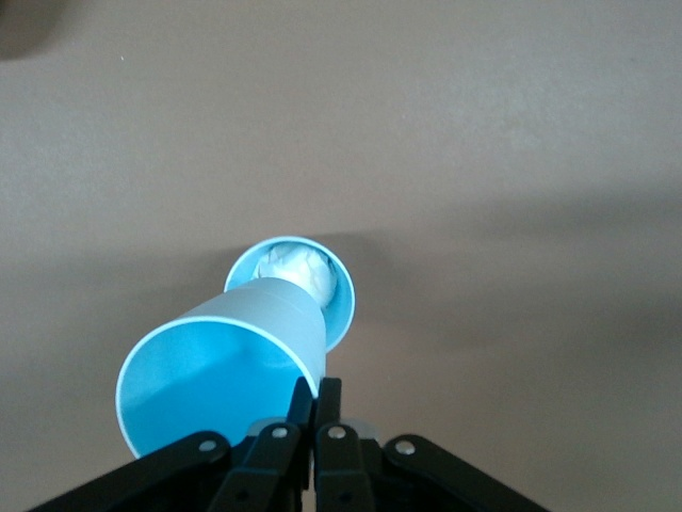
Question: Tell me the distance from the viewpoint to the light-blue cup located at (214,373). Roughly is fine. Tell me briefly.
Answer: Looking through the camera, the light-blue cup located at (214,373) is about 0.20 m away.

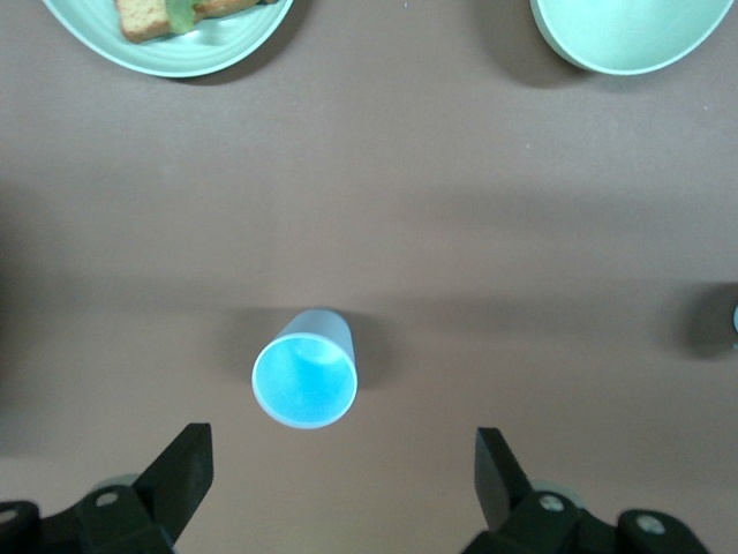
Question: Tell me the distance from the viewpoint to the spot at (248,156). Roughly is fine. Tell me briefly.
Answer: Looking through the camera, the spot at (248,156) is about 0.36 m away.

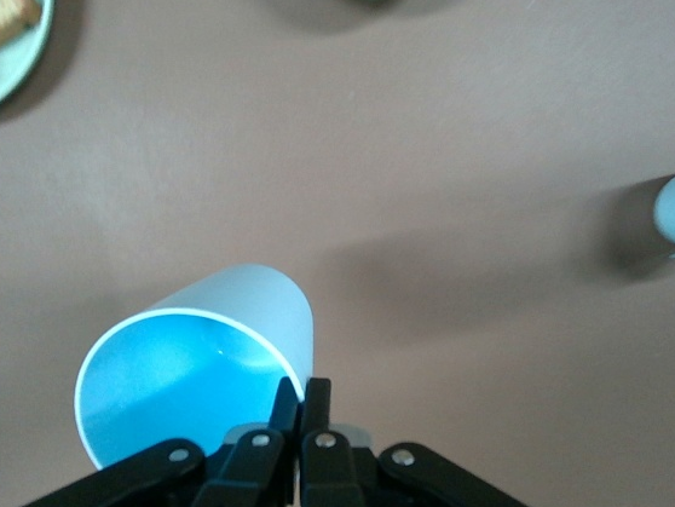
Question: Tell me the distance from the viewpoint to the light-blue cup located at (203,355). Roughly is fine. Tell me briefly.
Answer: Looking through the camera, the light-blue cup located at (203,355) is about 0.21 m away.

